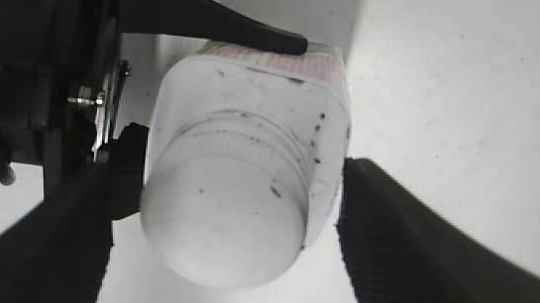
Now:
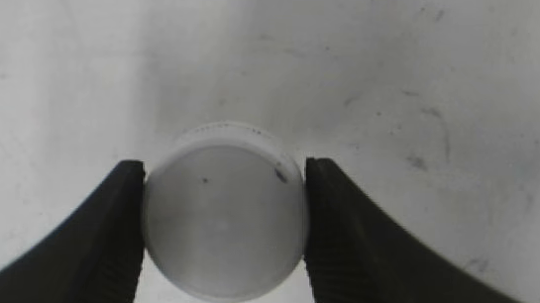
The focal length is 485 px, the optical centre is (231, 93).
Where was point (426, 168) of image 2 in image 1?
out of view
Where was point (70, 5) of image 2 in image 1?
out of view
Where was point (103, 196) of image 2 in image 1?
on the gripper
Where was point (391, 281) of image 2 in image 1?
on the gripper
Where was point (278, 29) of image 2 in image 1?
out of view
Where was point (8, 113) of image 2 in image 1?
out of view
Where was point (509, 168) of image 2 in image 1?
out of view
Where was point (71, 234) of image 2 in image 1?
on the gripper
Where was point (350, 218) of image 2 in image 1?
on the gripper
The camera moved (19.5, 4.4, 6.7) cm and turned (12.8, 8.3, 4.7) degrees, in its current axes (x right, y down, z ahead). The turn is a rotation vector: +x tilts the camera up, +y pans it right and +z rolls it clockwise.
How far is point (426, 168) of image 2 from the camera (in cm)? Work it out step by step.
Same point in image 1: out of view, so can't triangulate
Depth by eye ≈ 13.3 cm
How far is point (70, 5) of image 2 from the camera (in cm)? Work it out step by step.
Same point in image 1: out of view, so can't triangulate
Depth by eye ≈ 13.5 cm
